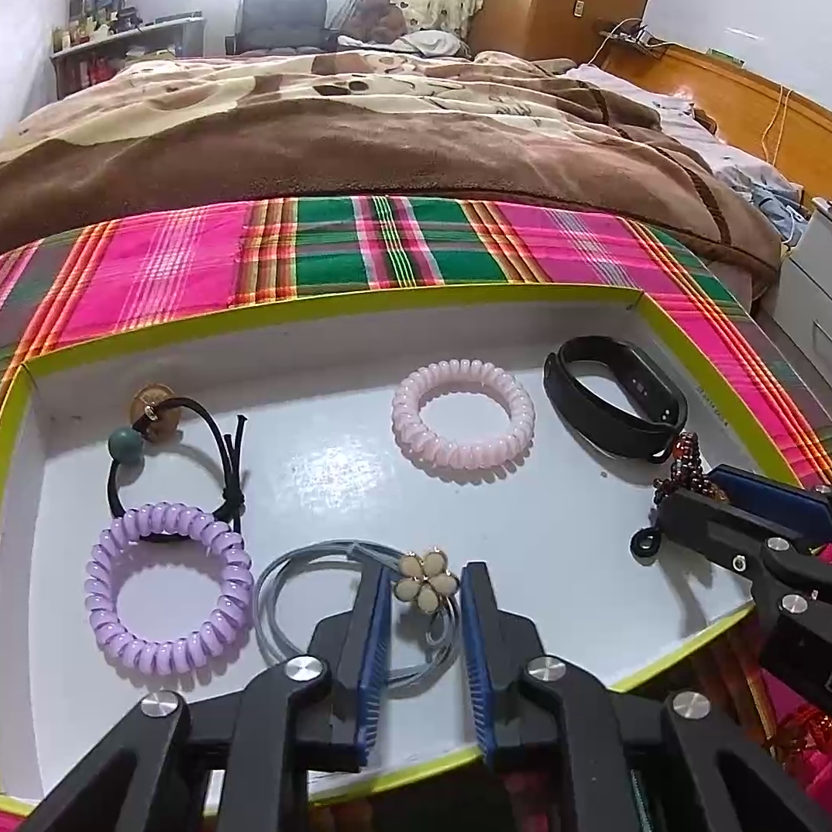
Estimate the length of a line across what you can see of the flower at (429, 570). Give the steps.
Actual span ≈ 1.6 cm
Edge pixels: (414, 602), (440, 550)
Span in pixels = √((440 - 414)² + (602 - 550)²) = 58 px
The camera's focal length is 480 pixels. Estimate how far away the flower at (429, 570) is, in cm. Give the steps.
Depth = focal length × actual span / span in pixels = 480 × 1.6 / 58 = 13.2 cm
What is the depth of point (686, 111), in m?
1.138
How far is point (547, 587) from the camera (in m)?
0.143
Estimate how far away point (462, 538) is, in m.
0.150
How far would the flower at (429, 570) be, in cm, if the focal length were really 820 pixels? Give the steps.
Depth = focal length × actual span / span in pixels = 820 × 1.6 / 58 = 22.6 cm
